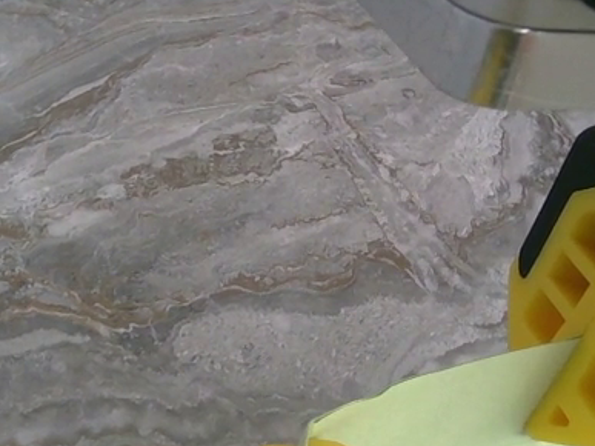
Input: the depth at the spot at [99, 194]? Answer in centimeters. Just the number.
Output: 37.7
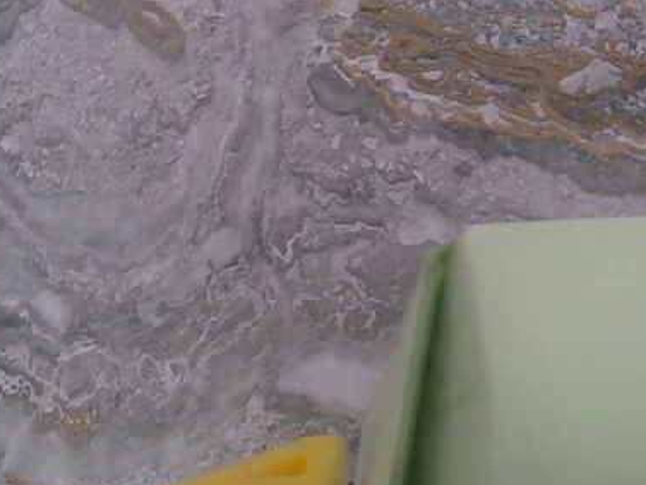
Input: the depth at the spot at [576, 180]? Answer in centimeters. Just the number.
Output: 16.2
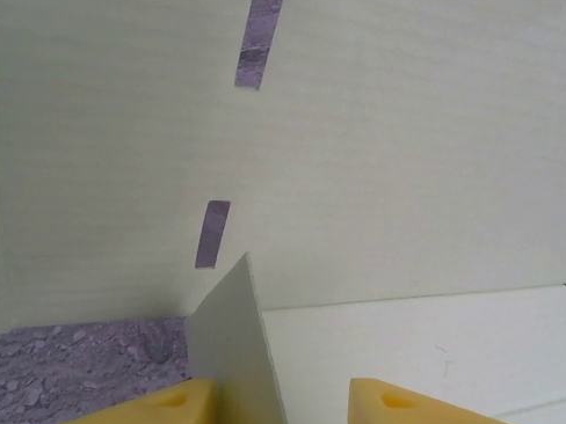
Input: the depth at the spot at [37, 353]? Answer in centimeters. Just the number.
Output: 14.9
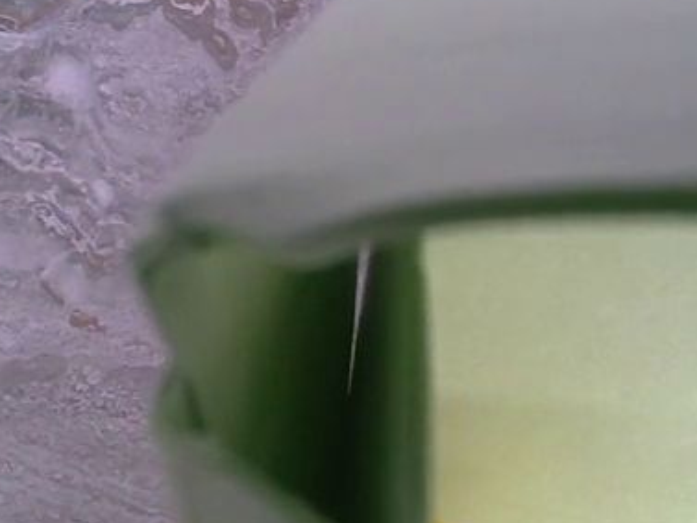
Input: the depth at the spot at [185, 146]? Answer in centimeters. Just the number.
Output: 24.9
